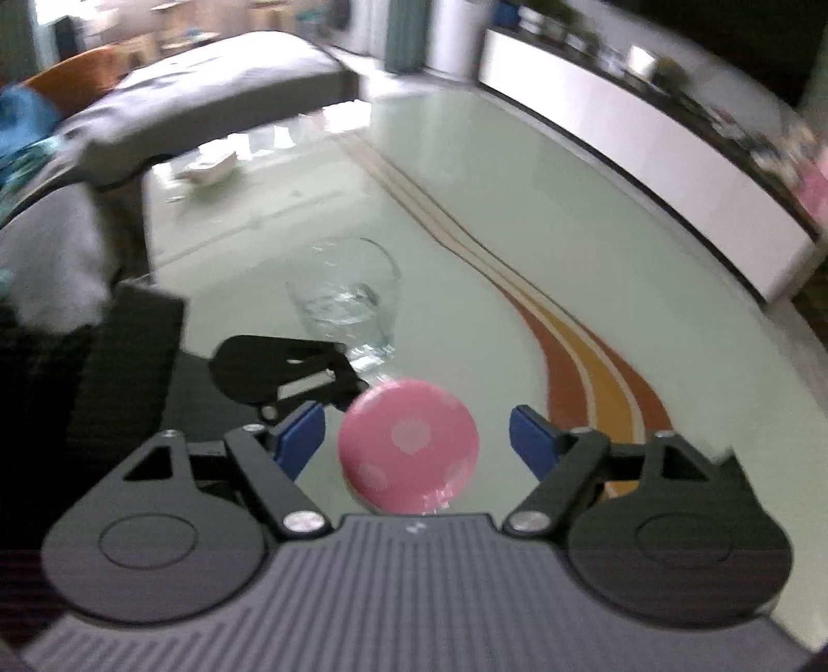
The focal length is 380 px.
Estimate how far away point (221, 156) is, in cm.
59.2
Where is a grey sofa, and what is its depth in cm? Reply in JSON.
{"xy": [197, 109], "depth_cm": 95.0}
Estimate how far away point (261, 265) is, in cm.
49.8
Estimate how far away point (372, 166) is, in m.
0.66
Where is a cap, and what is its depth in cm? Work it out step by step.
Pixel: (409, 447)
Endpoints: (337, 446), (479, 446)
Apparent span = 479 - 337 = 142 px
True span ≈ 7.7 cm
Depth = focal length · true span / apparent span = 380 · 7.7 / 142 = 20.6 cm
